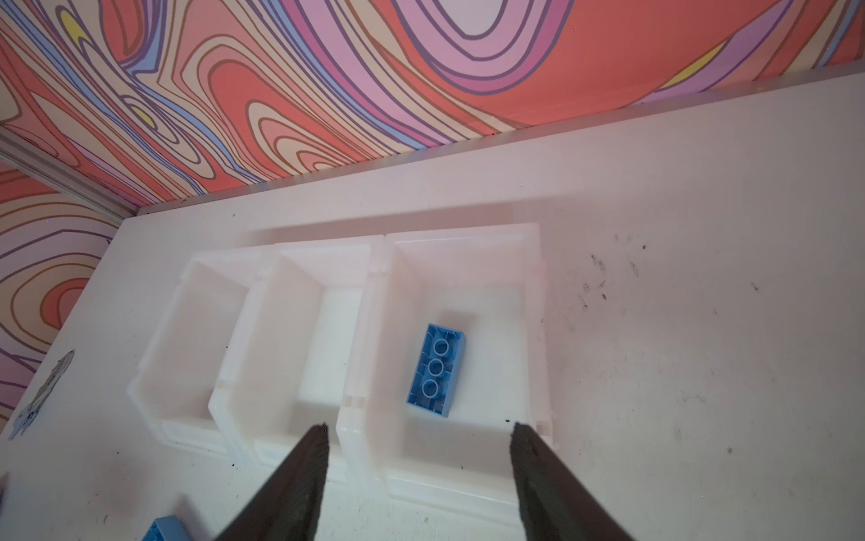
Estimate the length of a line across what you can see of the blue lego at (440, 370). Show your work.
True size ≈ 3.5 cm
Edge pixels: (417, 364), (457, 375)
Size in the image = sqrt((457 - 417)^2 + (375 - 364)^2) = 41 px
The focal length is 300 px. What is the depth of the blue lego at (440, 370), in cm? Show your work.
Distance = focal length * true size / size in the image = 300 * 3.5 / 41 = 25.6 cm
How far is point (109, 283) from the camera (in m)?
0.52
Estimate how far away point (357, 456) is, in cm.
19.9
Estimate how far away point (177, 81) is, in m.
0.39
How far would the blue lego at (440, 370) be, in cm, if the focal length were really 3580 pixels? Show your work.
Distance = focal length * true size / size in the image = 3580 * 3.5 / 41 = 305.6 cm
